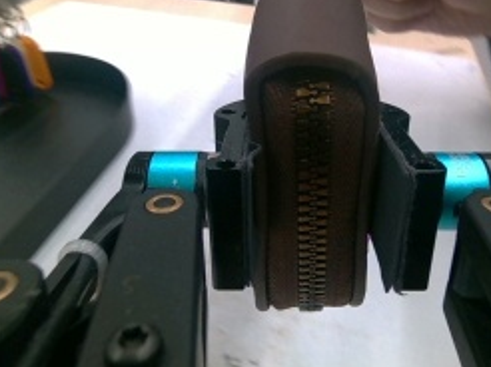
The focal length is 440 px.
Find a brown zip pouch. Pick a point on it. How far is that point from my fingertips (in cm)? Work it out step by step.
Where the fingertips would meet: pixel (306, 160), depth ≈ 11.4 cm
Brown zip pouch: pixel (308, 84), depth ≈ 8.1 cm
Forward = object depth − fingertip depth = 8.1 − 11.4 = -3.3 cm
Right of the fingertips ≈ -0.2 cm
Down from the fingertips ≈ -1.6 cm
Distance = √(forward² + right² + down²) = √((-3.3)² + (-0.2)² + (-1.6)²) = 3.7 cm
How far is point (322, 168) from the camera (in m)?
0.086
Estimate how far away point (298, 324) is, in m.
0.215
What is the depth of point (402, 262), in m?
0.081
